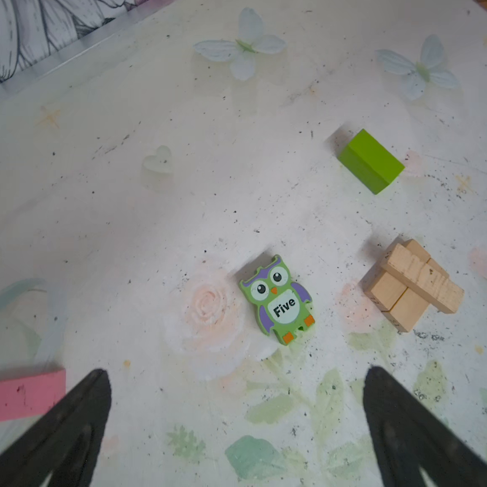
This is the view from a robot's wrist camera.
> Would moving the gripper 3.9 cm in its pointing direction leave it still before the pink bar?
Yes.
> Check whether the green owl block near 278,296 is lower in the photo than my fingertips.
No.
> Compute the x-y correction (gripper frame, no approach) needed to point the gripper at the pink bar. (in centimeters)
Pointing the fingers straight at the pink bar calls for a shift of 18.0 cm to the left and 13.9 cm down.
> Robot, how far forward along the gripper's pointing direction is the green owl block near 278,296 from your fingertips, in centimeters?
To be level with the green owl block near 278,296, the gripper must still advance 15.1 cm.
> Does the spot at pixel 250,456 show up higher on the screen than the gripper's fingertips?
No.
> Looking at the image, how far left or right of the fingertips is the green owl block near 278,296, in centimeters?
In the left-right direction, the green owl block near 278,296 is displaced from the claw by 4.0 cm to the right.
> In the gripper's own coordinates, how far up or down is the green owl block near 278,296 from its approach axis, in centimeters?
The gripper's vertical error to the green owl block near 278,296, expressed in its own frame, is 9.0 cm down.
